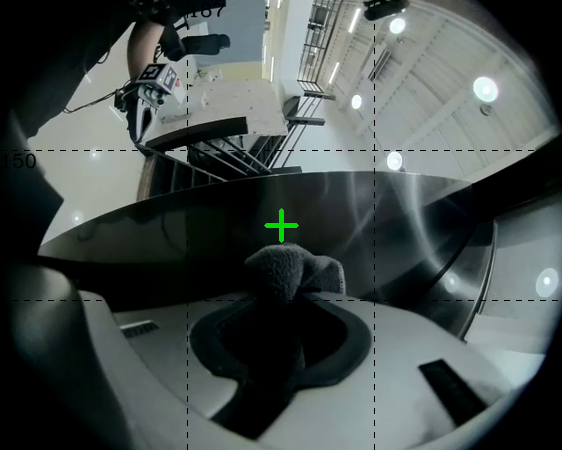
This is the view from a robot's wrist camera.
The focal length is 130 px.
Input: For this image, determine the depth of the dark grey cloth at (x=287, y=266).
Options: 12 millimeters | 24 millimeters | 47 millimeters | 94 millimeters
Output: 94 millimeters
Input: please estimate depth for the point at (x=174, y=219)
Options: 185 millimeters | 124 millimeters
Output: 124 millimeters
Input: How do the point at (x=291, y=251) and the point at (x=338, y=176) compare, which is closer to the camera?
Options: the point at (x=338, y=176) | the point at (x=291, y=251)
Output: the point at (x=291, y=251)
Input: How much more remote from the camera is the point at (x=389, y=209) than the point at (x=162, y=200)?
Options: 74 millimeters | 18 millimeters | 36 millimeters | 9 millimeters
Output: 36 millimeters
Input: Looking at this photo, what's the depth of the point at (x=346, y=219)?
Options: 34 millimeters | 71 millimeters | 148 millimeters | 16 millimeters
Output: 148 millimeters
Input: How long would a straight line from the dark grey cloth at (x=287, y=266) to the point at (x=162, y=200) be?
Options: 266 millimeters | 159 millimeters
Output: 159 millimeters
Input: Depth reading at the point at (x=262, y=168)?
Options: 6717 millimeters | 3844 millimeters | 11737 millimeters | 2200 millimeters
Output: 2200 millimeters
